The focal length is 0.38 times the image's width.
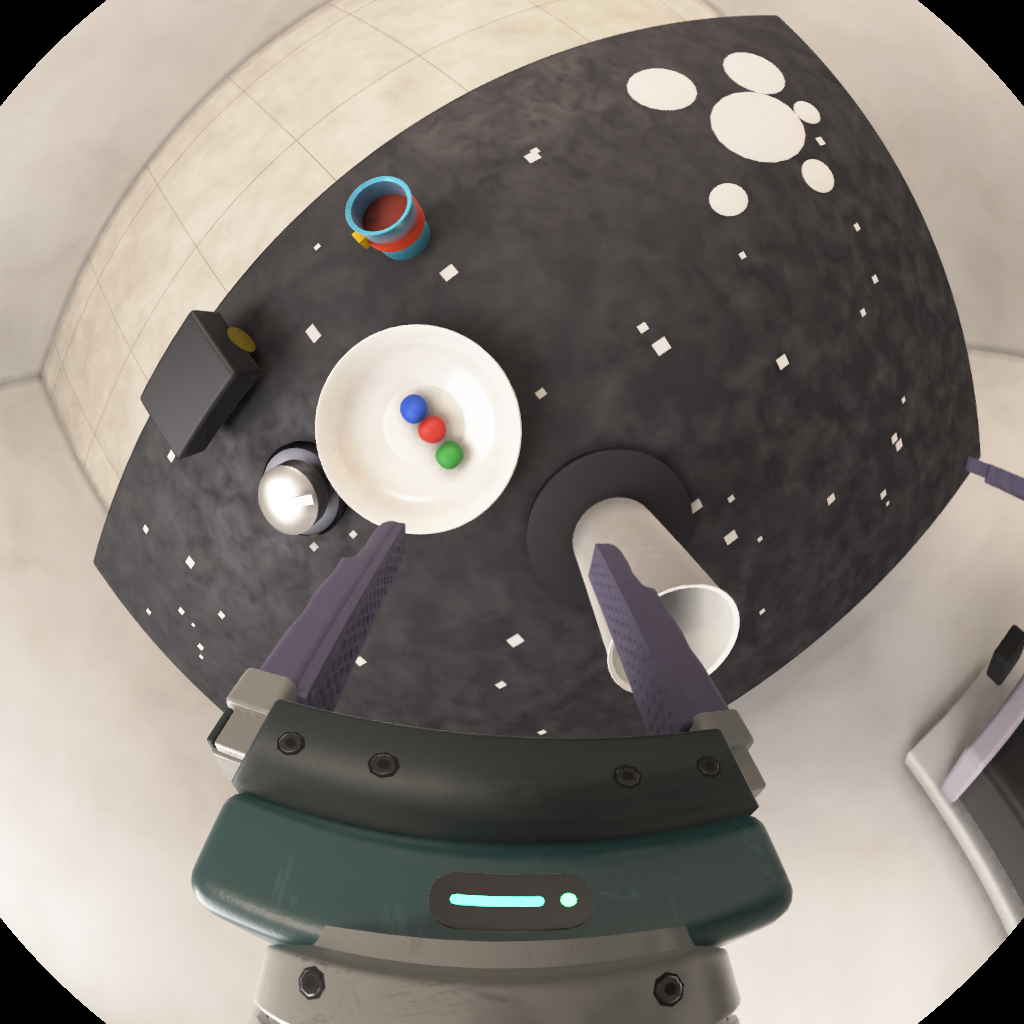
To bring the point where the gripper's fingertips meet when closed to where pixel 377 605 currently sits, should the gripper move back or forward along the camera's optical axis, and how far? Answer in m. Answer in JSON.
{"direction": "back", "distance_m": 0.045}

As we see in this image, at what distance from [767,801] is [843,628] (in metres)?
0.42

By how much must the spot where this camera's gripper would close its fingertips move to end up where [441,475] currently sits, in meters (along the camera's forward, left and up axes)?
(0.222, 0.065, 0.053)

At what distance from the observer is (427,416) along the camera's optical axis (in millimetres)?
372

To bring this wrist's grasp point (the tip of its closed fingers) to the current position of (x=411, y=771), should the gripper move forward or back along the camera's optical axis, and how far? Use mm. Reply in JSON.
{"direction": "back", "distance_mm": 120}

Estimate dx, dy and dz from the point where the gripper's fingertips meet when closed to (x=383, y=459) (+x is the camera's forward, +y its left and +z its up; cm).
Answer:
(21.5, 12.5, 7.0)

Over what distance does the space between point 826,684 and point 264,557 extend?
1041 mm

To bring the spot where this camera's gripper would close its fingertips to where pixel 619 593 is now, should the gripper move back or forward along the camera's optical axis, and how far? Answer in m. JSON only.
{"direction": "back", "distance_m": 0.038}

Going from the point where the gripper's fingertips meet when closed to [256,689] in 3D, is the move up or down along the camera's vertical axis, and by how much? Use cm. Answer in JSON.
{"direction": "down", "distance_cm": 1.9}

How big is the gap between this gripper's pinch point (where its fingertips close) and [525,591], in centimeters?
29.3

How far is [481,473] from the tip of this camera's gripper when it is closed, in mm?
221

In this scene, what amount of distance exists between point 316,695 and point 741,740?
3.63 inches

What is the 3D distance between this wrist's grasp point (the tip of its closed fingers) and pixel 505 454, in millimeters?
202

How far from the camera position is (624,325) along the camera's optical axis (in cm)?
34.8

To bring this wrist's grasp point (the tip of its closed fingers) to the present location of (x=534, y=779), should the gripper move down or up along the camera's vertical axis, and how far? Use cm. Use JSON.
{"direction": "down", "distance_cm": 2.3}

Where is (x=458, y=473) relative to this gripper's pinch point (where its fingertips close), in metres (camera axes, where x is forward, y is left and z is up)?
(0.220, 0.048, 0.055)

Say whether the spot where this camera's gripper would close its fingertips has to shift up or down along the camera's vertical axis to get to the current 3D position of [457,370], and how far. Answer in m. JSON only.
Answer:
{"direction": "up", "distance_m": 0.149}

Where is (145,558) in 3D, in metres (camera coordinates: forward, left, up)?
(0.437, 0.591, -0.075)

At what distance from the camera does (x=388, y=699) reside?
1.693ft

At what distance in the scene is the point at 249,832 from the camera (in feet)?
0.10
